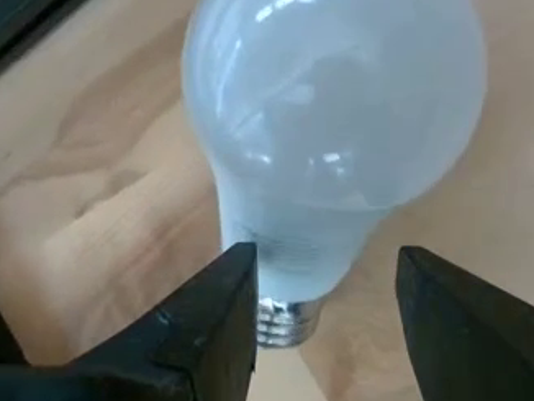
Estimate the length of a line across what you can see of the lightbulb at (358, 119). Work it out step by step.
Real size ≈ 5.2 cm
Edge pixels: (209, 159), (484, 87)
Apparent size = √((484 - 209)² + (159 - 87)²) = 284 px
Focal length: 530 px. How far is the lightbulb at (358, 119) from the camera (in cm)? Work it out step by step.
Depth = focal length · real size / apparent size = 530 · 5.2 / 284 = 9.7 cm
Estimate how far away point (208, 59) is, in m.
0.095
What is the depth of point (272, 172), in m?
0.096
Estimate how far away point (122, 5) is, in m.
0.142
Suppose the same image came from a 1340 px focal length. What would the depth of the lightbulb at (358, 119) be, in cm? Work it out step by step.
Depth = focal length · real size / apparent size = 1340 · 5.2 / 284 = 24.5 cm
